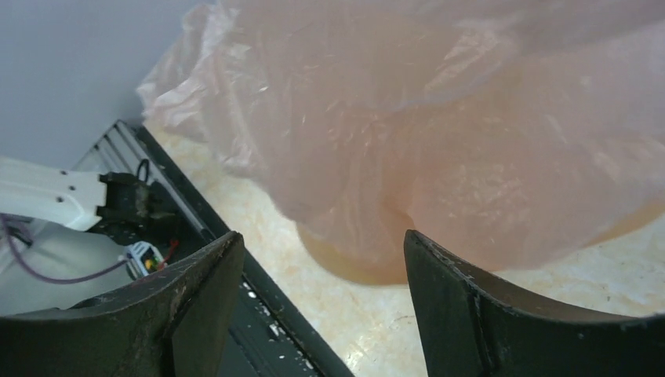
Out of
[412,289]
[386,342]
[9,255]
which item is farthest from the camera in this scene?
[9,255]

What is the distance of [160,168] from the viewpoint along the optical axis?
632mm

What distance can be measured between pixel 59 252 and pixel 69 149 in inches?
8.12

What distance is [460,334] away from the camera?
8.8 cm

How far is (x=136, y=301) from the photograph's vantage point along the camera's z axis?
0.237 ft

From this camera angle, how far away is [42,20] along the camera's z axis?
53.9cm

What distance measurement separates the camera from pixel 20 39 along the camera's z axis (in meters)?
0.536

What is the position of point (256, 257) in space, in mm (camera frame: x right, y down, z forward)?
(-114, 99, 508)

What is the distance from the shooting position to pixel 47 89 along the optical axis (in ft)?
1.966

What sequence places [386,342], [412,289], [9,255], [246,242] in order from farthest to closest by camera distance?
[9,255] > [246,242] > [386,342] > [412,289]

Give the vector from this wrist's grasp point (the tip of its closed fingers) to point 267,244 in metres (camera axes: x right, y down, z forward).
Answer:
(-0.094, 0.060, 0.360)

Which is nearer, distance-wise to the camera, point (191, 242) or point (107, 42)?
point (191, 242)

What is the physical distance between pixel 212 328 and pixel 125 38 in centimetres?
71.4

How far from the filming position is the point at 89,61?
2.027ft

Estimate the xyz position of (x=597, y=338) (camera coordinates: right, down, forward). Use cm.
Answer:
(3.6, 2.0, 4.5)

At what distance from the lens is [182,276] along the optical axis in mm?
92

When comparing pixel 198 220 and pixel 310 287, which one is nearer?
pixel 310 287

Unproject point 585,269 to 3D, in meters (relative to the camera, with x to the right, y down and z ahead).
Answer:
(0.278, 0.087, 0.368)

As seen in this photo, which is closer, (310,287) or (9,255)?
(310,287)

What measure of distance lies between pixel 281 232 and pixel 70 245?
1.490ft

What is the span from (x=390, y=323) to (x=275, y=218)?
223 mm

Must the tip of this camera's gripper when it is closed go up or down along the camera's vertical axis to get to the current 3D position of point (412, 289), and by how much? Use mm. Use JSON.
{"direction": "down", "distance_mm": 20}

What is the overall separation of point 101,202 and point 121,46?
1.198 feet

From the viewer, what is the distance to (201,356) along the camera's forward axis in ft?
0.326

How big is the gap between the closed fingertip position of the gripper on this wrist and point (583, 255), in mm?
364

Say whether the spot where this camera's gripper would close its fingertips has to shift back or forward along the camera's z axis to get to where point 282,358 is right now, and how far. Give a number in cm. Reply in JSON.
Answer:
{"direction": "forward", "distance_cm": 29.6}

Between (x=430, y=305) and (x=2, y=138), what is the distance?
797 millimetres
